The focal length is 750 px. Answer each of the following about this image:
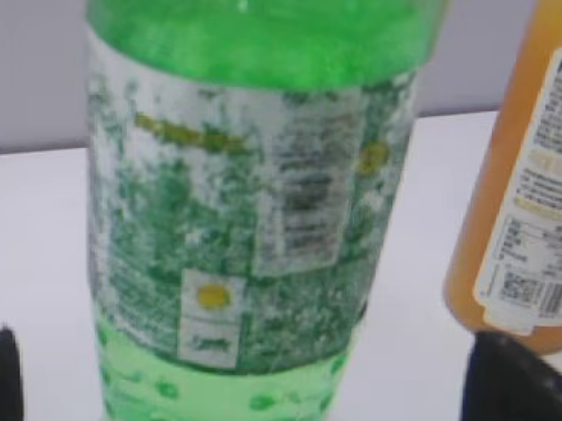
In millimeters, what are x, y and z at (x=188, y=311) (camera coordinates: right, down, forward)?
(-15, 16, 118)

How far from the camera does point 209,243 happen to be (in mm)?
109

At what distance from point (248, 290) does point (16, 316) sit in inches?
5.35

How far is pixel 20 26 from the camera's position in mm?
317

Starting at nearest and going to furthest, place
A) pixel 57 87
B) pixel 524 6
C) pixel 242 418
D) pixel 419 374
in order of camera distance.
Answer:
pixel 242 418
pixel 419 374
pixel 57 87
pixel 524 6

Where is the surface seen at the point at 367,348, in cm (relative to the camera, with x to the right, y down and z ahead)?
(2.8, 4.5, 24.7)

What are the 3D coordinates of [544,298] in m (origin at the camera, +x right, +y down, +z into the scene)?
(0.087, 0.029, 0.259)

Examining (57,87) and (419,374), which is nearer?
(419,374)

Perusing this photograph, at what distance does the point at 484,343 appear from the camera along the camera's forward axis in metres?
0.116

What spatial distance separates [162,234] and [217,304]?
0.047 ft

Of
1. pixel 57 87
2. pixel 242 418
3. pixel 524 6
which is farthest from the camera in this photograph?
pixel 524 6

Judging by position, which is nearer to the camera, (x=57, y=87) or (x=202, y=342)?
(x=202, y=342)

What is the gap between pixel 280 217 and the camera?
10.6 cm

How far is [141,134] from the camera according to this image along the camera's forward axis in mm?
105

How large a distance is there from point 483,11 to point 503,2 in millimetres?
12

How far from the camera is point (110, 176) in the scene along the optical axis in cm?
11.6

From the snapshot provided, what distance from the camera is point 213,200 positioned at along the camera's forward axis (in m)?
0.105

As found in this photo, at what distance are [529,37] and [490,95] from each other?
0.690 feet

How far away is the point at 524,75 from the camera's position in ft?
0.802

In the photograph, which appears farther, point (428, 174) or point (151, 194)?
point (428, 174)

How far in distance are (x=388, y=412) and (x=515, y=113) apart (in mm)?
104

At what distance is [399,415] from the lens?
0.223m

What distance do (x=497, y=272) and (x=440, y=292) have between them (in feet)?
0.088
